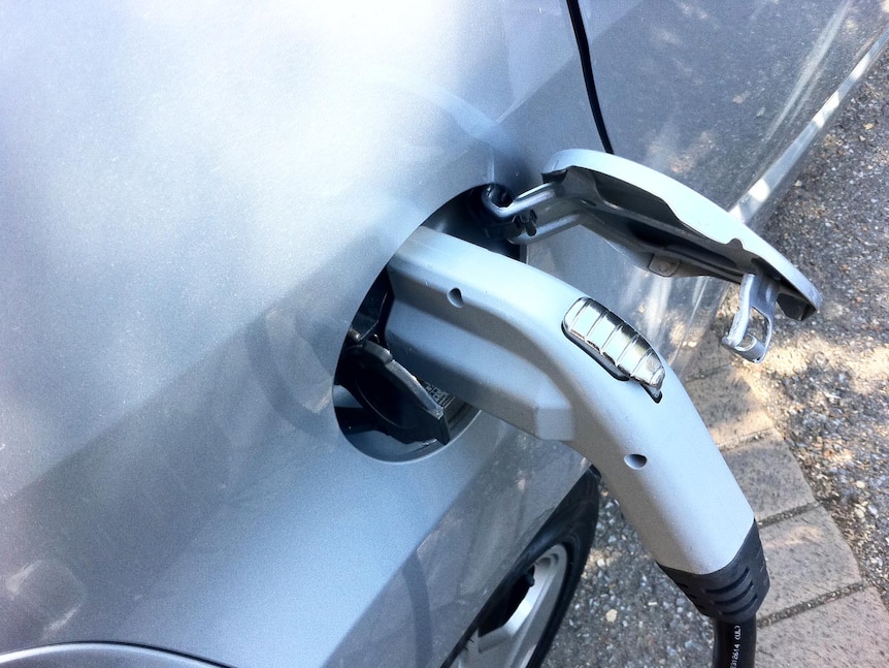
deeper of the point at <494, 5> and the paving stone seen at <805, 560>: the paving stone seen at <805, 560>
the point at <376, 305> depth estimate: 27.6in
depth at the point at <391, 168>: 24.8in
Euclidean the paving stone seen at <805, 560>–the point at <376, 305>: 26.6in
